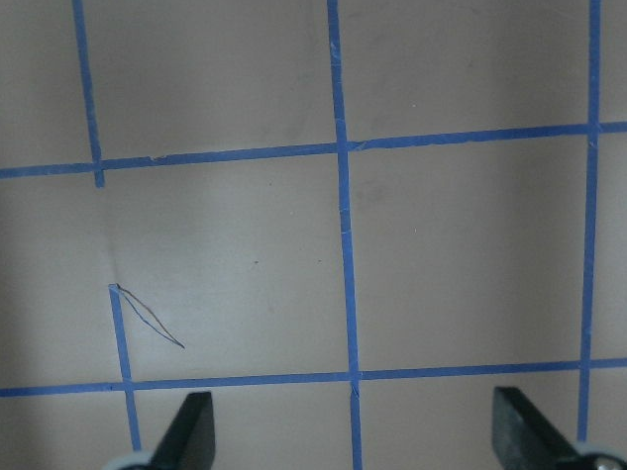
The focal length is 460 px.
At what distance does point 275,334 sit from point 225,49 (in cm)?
28.8

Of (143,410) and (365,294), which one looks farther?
(143,410)

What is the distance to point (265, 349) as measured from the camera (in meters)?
0.49

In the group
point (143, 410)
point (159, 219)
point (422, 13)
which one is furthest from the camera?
point (143, 410)

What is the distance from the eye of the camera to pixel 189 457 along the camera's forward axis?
11.8 cm

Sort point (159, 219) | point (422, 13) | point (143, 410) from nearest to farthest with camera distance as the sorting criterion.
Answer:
point (422, 13), point (159, 219), point (143, 410)

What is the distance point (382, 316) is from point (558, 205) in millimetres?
203

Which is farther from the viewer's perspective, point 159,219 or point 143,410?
point 143,410

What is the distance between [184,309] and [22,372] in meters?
0.20

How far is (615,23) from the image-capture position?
416mm

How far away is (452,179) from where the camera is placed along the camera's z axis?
0.45 metres

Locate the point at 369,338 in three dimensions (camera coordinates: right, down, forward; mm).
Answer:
(59, 108, 479)

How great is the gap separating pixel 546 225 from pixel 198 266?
0.35 m

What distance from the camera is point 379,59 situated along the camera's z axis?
1.417 ft

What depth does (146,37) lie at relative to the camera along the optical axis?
439mm

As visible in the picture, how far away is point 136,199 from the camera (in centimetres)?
46.6

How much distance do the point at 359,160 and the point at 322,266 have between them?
112 mm

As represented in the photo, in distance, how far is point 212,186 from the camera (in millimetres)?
460

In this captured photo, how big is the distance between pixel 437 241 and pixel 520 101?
15.3cm

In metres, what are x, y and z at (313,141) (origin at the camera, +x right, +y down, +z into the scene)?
(0.000, -0.092, 0.448)

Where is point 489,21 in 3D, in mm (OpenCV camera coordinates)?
(162, -197, 421)

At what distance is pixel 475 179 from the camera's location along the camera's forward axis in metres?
0.45

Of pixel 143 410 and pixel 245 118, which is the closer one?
pixel 245 118
